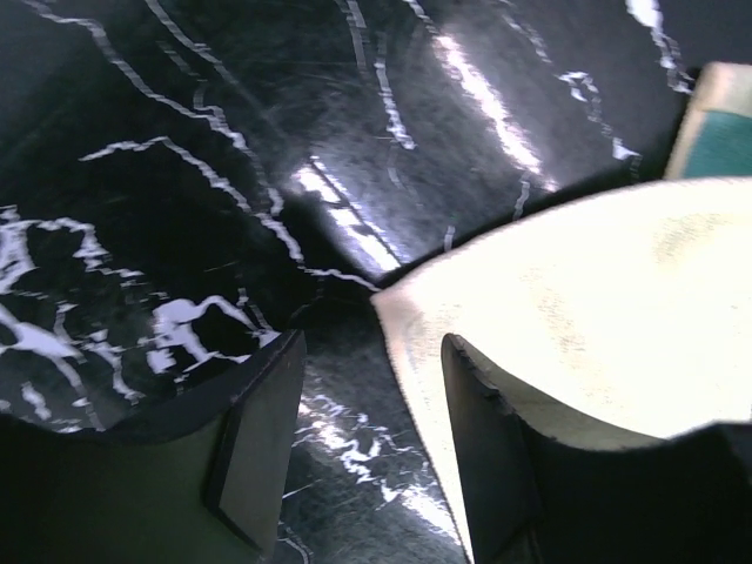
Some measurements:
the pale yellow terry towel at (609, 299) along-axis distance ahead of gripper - 0.031 m.
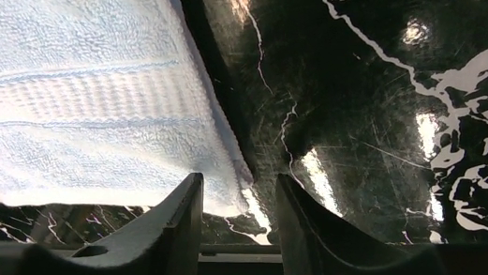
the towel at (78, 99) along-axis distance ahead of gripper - 0.027 m.
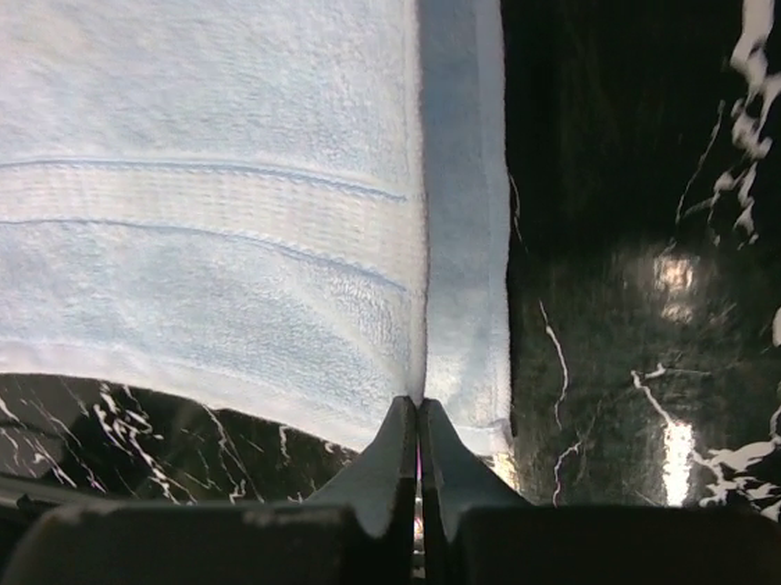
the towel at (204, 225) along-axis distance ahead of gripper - 0.093 m.
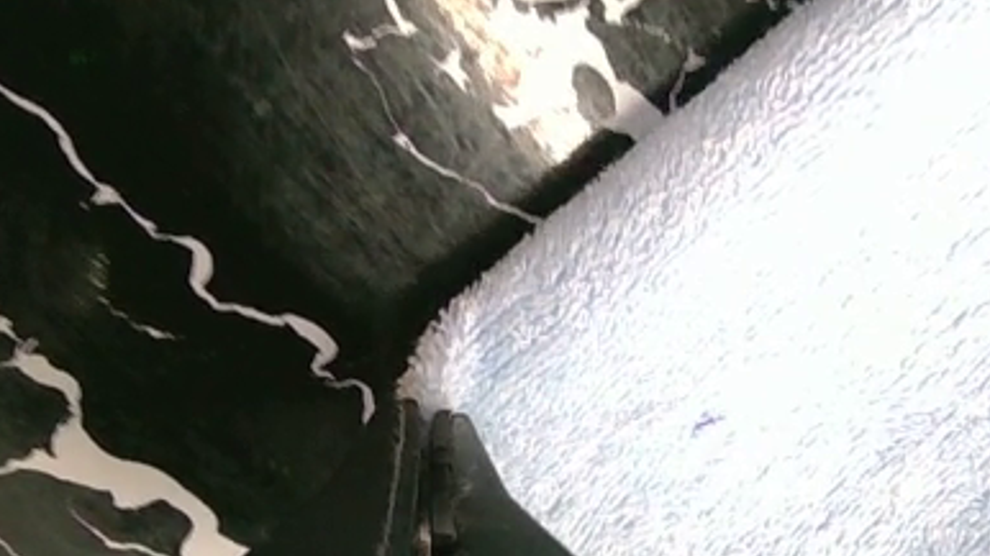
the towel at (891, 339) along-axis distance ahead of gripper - 0.030 m.
